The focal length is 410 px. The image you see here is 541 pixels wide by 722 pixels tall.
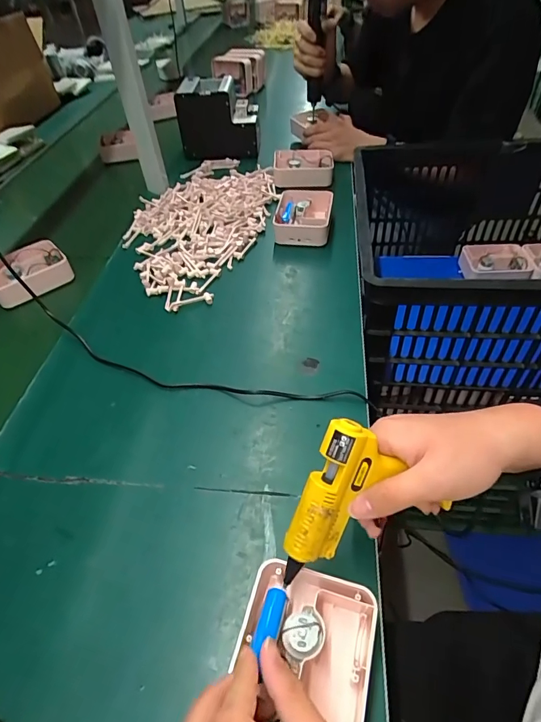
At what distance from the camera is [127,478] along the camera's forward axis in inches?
17.95

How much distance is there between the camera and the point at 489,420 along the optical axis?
32.6 cm

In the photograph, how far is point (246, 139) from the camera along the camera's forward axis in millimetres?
999

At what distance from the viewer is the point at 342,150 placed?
97.3cm

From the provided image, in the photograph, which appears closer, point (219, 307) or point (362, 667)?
point (362, 667)

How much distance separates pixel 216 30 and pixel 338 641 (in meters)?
2.822

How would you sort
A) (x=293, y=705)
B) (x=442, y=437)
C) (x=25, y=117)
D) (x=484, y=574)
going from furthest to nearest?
1. (x=25, y=117)
2. (x=484, y=574)
3. (x=442, y=437)
4. (x=293, y=705)

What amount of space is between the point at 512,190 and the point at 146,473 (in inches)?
38.34

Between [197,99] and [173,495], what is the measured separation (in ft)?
2.887

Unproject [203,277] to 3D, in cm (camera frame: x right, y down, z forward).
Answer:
(-11.2, -13.9, 69.5)

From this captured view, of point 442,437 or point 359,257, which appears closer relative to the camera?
point 442,437

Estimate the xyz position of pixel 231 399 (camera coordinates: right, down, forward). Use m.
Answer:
(-0.050, 0.049, 0.522)

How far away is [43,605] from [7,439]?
0.667ft

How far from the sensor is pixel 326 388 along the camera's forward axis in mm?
521

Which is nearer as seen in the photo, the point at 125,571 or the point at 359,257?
the point at 125,571

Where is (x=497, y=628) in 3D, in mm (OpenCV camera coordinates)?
(268, 317, 491)

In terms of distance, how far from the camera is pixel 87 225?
0.914m

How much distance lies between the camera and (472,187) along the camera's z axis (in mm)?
925

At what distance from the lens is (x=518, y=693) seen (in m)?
0.450

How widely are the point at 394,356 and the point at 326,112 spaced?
0.718m

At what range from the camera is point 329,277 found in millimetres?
708

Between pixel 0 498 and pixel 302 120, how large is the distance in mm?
1053

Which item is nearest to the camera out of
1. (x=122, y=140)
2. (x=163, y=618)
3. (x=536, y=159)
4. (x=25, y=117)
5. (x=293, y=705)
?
(x=293, y=705)
